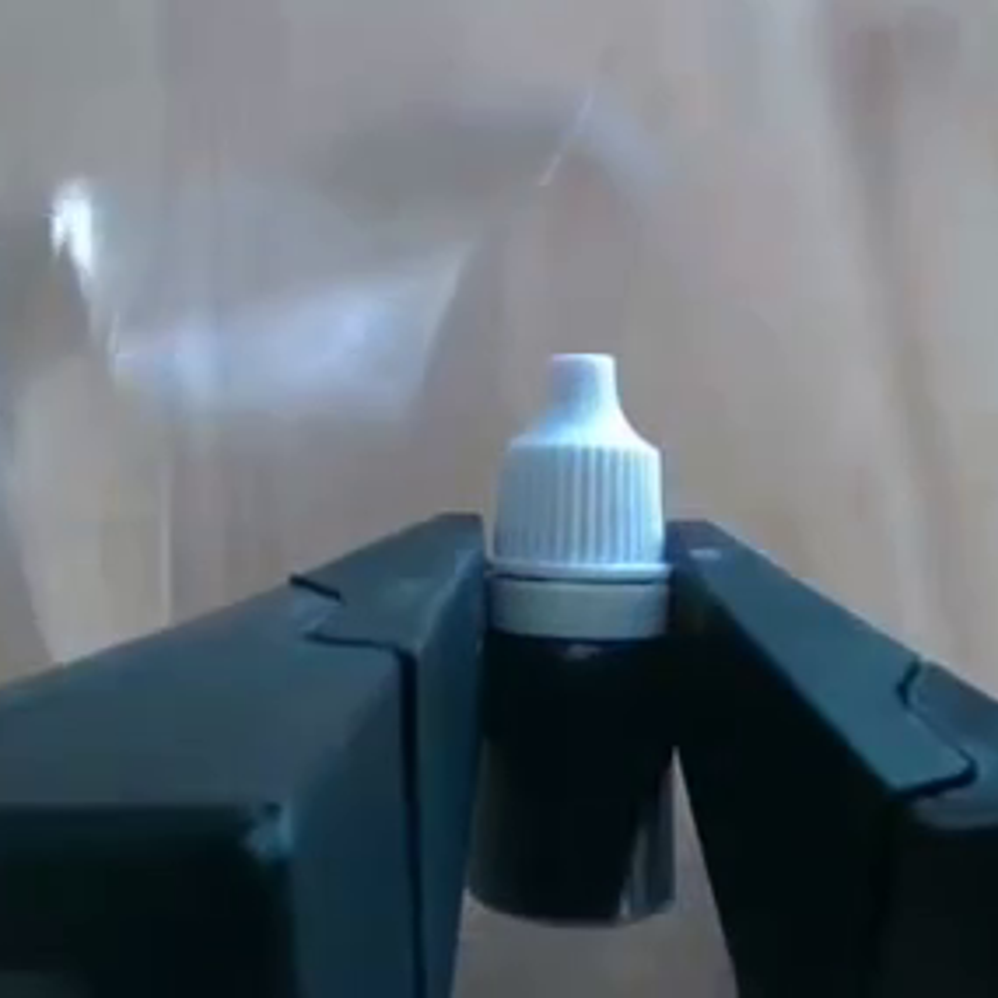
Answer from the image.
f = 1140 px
**Question:** What does the white cap measure across? [cm]
**Answer:** I'd estimate 1.4 centimetres.

**Question:** What distance separates the white cap from the camera? [cm]
**Answer:** It's 9.8 centimetres away.

